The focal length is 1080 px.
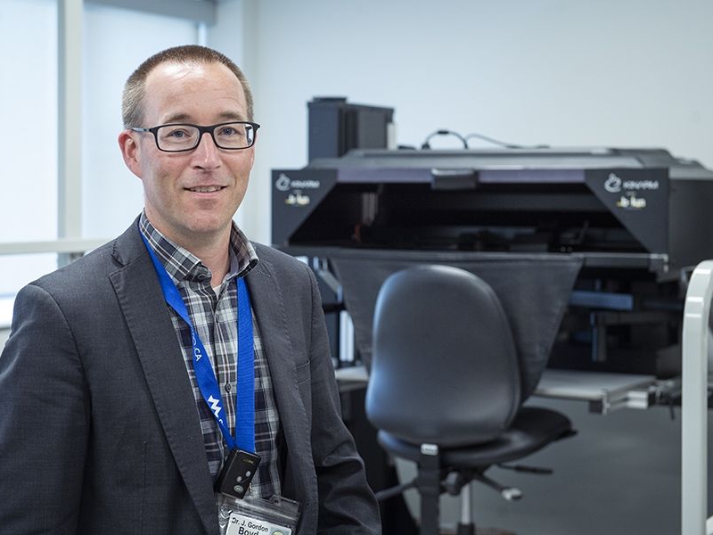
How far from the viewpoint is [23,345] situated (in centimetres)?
119

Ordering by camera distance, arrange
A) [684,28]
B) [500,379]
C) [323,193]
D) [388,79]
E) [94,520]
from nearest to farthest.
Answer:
[94,520] < [500,379] < [323,193] < [684,28] < [388,79]

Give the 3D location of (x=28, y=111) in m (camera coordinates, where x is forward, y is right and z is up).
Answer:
(4.45, -1.36, 0.64)

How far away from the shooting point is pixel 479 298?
8.80 ft

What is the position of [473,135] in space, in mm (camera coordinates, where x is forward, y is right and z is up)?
(3748, 409, 458)

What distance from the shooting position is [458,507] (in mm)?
4336

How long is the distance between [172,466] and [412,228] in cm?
232

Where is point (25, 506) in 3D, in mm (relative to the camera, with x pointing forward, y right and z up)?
(1169, -360, -259)

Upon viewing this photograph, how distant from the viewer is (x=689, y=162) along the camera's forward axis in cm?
312

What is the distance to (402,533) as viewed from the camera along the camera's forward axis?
11.8 feet

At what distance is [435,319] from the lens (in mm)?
2721

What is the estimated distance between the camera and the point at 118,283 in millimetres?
1269

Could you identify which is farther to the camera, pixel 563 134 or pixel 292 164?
pixel 292 164

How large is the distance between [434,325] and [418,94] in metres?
2.06

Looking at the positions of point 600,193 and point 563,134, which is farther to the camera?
point 563,134

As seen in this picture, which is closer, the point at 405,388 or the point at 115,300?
the point at 115,300

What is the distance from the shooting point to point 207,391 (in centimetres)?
128

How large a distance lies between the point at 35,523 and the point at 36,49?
364 centimetres

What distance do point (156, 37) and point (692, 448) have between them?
3.58 metres

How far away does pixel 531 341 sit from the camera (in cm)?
273

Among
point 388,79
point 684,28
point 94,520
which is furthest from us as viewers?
point 388,79

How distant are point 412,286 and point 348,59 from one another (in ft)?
7.52

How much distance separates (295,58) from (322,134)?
1.55 meters
